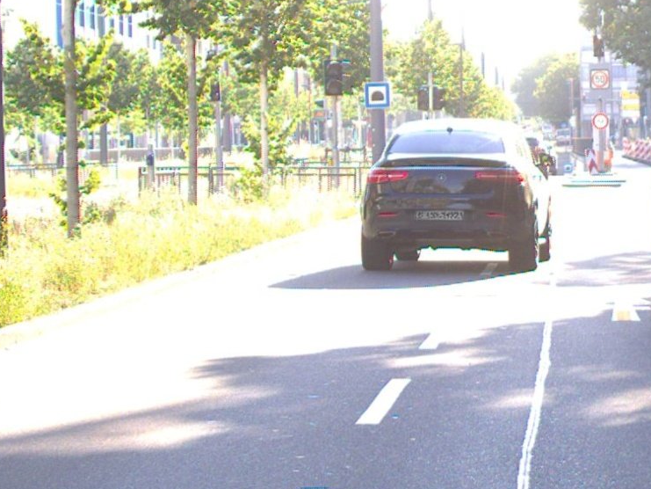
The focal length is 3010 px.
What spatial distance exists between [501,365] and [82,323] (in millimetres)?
4833

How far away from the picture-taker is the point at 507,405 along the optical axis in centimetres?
1744

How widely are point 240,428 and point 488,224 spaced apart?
17064 millimetres

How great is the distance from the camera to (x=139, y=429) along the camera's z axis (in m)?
16.1

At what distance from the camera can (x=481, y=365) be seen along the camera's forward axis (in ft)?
67.2

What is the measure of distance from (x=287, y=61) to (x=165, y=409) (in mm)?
36296

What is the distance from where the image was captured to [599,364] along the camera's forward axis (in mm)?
20594

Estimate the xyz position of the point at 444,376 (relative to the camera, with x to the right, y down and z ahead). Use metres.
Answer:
(0.78, 0.86, 19.63)

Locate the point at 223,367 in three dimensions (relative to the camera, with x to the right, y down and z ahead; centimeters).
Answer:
(-68, 82, 2034)

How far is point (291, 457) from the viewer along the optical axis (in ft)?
47.9

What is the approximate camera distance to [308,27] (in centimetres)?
5345

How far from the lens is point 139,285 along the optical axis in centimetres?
2973

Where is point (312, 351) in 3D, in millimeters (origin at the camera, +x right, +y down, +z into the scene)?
(-94, 781, 22240)

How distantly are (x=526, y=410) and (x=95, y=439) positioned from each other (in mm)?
2874

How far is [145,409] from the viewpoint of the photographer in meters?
17.3

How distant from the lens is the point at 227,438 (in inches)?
613
